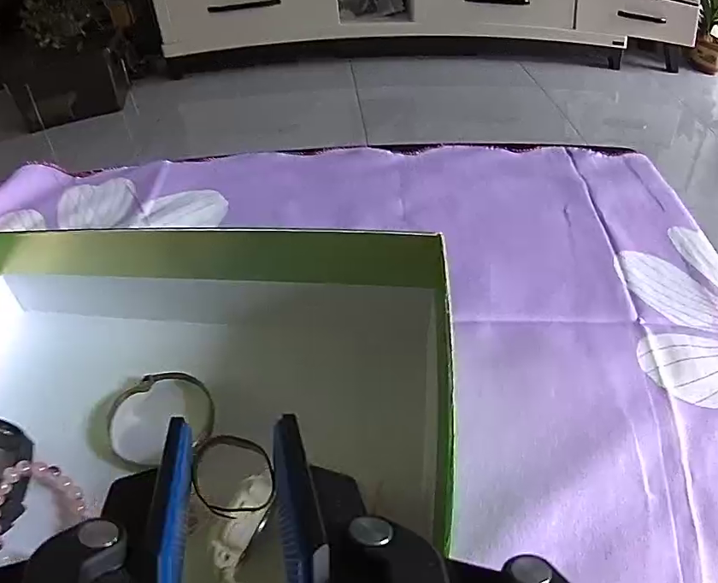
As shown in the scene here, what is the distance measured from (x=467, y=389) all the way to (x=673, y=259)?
0.695 ft

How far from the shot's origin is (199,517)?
220 mm

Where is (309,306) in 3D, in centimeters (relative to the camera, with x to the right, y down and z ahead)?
(-2.7, 0.8, 28.6)

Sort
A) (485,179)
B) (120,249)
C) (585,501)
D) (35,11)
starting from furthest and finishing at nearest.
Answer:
(35,11) → (485,179) → (120,249) → (585,501)

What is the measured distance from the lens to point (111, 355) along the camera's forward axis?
287 millimetres

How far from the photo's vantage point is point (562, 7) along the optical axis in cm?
155.1

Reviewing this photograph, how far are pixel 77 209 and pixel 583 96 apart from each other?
1633mm

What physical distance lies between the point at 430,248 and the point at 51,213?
0.336 meters

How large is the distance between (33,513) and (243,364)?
5.55 inches

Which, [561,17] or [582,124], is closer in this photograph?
[582,124]

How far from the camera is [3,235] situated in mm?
261

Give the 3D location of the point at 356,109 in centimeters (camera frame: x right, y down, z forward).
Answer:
(0.9, -51.8, 145.4)

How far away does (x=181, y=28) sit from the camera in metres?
1.520

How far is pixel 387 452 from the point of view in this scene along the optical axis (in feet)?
0.811

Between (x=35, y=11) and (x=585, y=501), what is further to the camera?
(x=35, y=11)

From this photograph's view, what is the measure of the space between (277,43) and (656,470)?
1.723m

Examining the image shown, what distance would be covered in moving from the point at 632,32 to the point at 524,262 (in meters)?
1.840

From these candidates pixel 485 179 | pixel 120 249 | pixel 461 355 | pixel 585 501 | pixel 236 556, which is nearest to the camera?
pixel 236 556

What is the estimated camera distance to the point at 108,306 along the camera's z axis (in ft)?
0.987

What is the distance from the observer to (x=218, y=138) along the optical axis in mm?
1377

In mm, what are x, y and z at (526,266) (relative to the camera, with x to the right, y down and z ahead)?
(114, -17, 342)

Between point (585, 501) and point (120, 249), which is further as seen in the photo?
point (120, 249)

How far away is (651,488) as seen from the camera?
229mm
